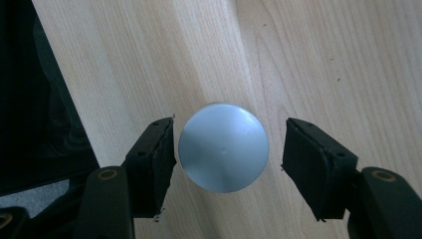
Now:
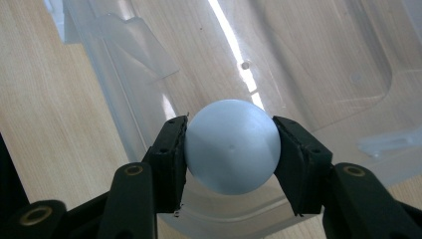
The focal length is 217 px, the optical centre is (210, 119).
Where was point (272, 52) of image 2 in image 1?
out of view
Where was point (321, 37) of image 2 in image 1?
out of view
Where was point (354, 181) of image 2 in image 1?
on the gripper
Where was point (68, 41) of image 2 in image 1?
out of view
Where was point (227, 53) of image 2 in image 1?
out of view
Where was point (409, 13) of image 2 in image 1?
out of view
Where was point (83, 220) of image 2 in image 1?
on the gripper
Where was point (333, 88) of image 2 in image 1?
out of view
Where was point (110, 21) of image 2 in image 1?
out of view
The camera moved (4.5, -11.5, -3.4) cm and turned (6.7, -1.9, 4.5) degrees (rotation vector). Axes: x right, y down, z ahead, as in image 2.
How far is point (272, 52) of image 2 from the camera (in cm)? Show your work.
Match in image 1: out of view, so can't triangulate
Depth: about 17.9 cm
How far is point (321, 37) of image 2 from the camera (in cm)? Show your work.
Match in image 1: out of view, so can't triangulate
Depth: about 17.7 cm
